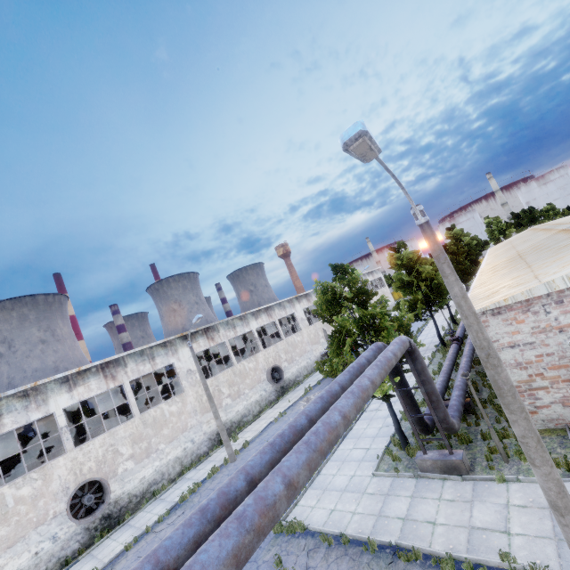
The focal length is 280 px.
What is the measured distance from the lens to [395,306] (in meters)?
25.1

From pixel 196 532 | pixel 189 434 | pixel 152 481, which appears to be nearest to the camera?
pixel 196 532

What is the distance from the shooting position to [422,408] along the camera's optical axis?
1638 centimetres

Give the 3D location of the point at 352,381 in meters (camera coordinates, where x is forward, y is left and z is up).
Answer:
(9.20, -2.17, -3.12)

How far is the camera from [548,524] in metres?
7.67

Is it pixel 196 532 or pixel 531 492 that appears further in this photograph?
pixel 531 492

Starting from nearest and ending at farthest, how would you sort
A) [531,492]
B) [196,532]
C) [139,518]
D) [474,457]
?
1. [196,532]
2. [531,492]
3. [474,457]
4. [139,518]

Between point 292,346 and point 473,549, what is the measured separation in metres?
28.1

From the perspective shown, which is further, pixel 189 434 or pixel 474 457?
pixel 189 434

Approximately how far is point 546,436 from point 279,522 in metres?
10.8

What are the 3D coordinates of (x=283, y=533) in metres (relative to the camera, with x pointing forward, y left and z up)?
(11.30, 0.05, -9.87)

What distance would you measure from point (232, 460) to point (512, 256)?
2613 centimetres

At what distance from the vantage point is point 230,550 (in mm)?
3844

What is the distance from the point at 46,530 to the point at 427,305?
29533 mm

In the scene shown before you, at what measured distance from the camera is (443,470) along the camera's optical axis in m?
10.9

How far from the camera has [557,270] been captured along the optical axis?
1092cm

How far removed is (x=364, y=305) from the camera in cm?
1398

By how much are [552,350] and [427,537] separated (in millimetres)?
7879

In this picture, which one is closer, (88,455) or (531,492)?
(531,492)

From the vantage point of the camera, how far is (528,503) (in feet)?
27.7

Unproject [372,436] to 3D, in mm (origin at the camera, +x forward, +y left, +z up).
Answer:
(15594, -4800, -8309)

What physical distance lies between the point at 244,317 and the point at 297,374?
964cm

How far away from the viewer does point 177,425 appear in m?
22.5
